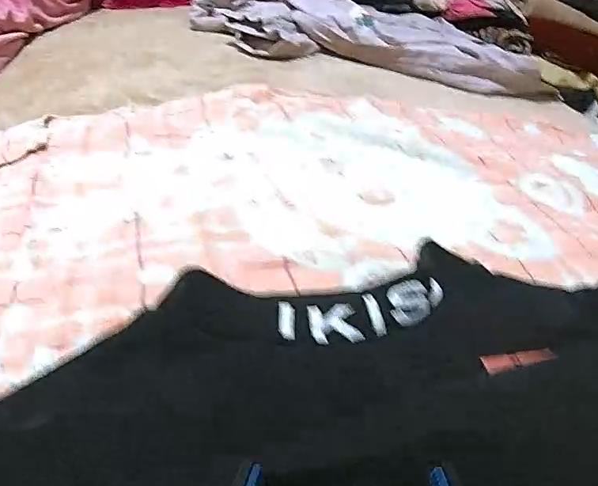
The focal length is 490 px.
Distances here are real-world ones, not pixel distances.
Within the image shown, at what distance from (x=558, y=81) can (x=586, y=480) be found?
1.71 metres

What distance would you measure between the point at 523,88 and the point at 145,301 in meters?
0.76

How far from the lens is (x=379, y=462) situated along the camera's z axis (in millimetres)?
139

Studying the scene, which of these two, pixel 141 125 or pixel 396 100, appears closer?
pixel 141 125

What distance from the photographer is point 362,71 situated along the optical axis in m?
0.71

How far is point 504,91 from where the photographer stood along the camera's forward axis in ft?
2.46

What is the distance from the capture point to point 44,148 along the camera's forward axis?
396 millimetres

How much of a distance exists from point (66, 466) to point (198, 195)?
22.7 centimetres

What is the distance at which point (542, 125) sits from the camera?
2.056ft

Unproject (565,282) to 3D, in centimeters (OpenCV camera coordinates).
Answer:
(17.9, 2.0, 29.2)

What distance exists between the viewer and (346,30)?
0.78 metres

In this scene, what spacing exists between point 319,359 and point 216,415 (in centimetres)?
5.1

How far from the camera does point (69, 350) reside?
20.2cm

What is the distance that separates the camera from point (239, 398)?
166 mm

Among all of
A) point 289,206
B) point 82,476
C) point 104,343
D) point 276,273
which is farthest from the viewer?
point 289,206

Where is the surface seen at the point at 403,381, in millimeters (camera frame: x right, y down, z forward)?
(41, 53, 181)

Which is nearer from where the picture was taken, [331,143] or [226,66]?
[331,143]

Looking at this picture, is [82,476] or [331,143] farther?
[331,143]

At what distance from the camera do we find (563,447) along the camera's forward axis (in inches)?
5.60

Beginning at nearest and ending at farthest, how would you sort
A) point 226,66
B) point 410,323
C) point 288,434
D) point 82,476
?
point 82,476, point 288,434, point 410,323, point 226,66

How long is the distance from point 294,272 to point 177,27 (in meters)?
0.91

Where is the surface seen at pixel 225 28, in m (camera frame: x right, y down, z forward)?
(-0.147, -0.426, 0.881)

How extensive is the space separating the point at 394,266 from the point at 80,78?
564mm
